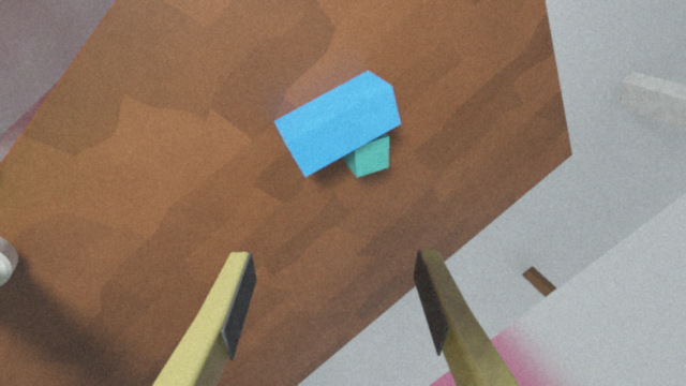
### Give me the depth of the block at (x=339, y=121). Answer in a sentence.
Relative to the camera, the block at (x=339, y=121) sits at a depth of 12.9 in.

### How much extra distance from the camera does point (x=152, y=349) have compared with point (x=121, y=97)? Answer in a sentence.
The difference in camera distance, point (x=152, y=349) minus point (x=121, y=97), is 9.0 in.

### Distance, point (x=157, y=163) to the block at (x=339, y=121)? Answer in a sentence.
The distance from point (x=157, y=163) to the block at (x=339, y=121) is 8.4 in.

### How far does the camera sit from point (x=157, y=163)? Answer in a sentence.
Point (x=157, y=163) has a depth from the camera of 13.4 in.

### Range to point (x=42, y=93)? Answer in a sentence.
Point (x=42, y=93) has a depth from the camera of 31.4 in.

### Which has the larger depth value, point (x=670, y=27) or point (x=161, y=25)? Answer in a sentence.
Of point (x=670, y=27) and point (x=161, y=25), the one sitting further away is point (x=670, y=27).

